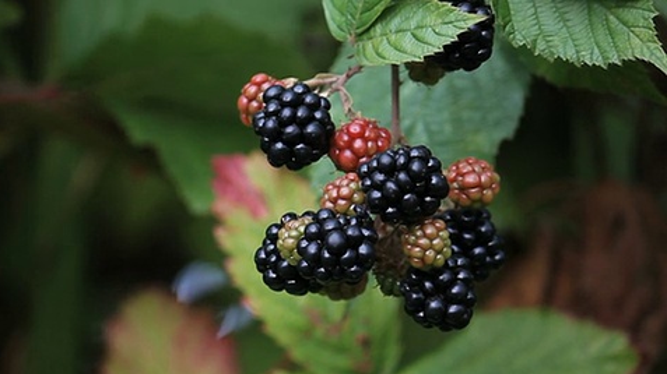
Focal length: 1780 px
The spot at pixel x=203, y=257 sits 63.0 cm from the camera.
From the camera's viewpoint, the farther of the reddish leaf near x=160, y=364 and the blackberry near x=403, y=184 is the reddish leaf.
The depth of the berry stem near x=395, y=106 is 33.0 cm.
